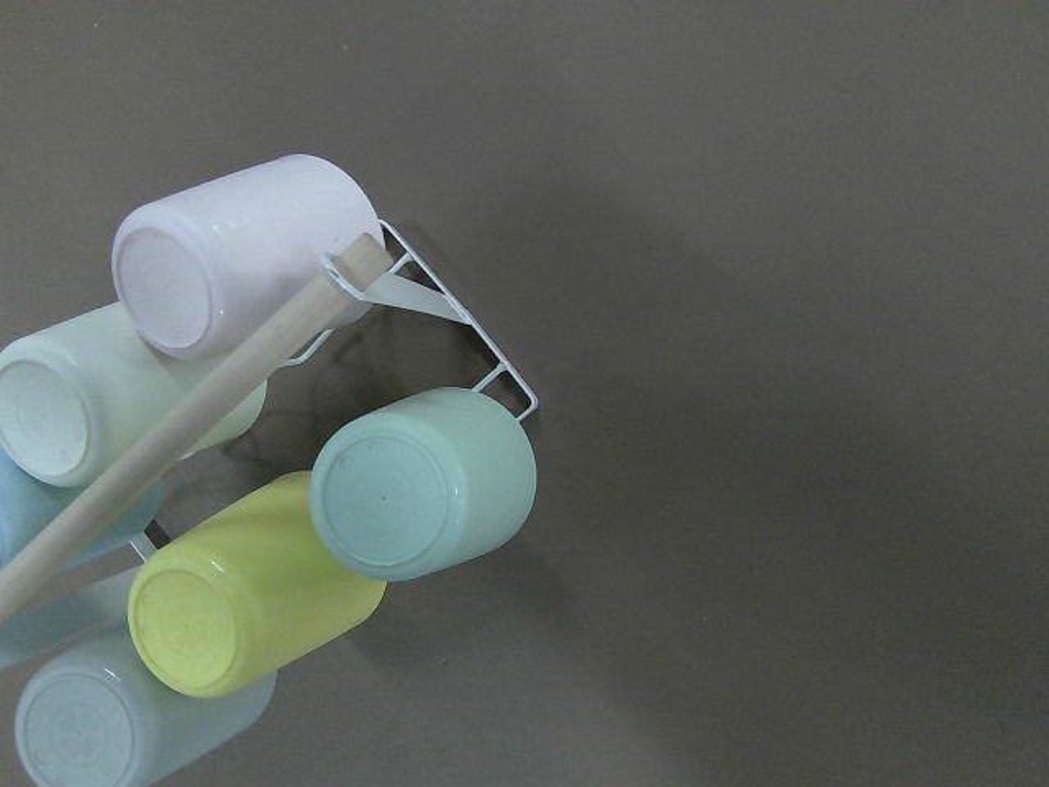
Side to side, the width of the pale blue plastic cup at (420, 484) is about 0.059m.
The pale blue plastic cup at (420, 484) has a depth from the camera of 0.252m.
